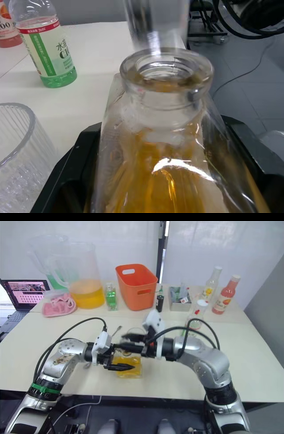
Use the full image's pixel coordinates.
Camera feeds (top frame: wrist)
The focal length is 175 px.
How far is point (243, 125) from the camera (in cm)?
7.3
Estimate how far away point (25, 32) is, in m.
0.257
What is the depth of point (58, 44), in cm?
28.0
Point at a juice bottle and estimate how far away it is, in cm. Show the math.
Location: (45, 45)
Endpoints: (26, 47), (63, 33)
Size in the image = √((63 − 26)² + (47 − 33)²) = 40 px
Physical size ≈ 6.1 cm
Distance = focal length × physical size ÷ size in the image = 175 × 6.1 ÷ 40 = 26.7 cm
